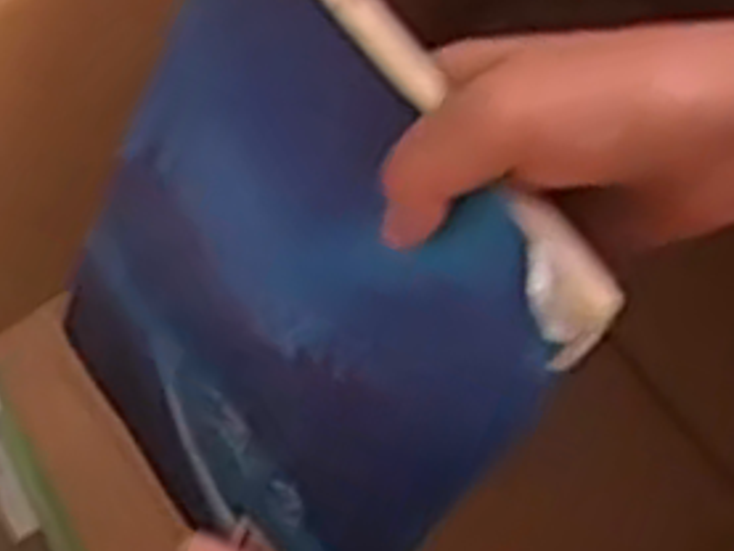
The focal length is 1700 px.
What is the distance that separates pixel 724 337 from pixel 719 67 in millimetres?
458

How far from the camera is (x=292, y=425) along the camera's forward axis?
0.52 metres

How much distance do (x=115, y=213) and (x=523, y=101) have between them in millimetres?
188

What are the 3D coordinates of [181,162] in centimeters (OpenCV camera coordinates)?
(-5.7, -3.4, 51.8)

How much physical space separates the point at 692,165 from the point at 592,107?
2.7 centimetres

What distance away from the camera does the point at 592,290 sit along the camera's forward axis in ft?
1.34

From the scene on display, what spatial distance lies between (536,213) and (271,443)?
0.489 ft

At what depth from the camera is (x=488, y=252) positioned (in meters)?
0.43

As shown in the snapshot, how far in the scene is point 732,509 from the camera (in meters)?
0.84

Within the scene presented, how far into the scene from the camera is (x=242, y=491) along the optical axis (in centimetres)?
55.4

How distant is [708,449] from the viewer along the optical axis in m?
0.83

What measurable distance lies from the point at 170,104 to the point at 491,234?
0.444 ft

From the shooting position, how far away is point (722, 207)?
0.42 metres

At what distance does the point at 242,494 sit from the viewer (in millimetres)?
554

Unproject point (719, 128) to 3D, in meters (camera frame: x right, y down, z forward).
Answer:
(0.080, -0.034, 0.400)

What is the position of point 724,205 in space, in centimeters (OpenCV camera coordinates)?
(8.5, -1.7, 41.8)

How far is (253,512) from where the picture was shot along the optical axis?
0.55m
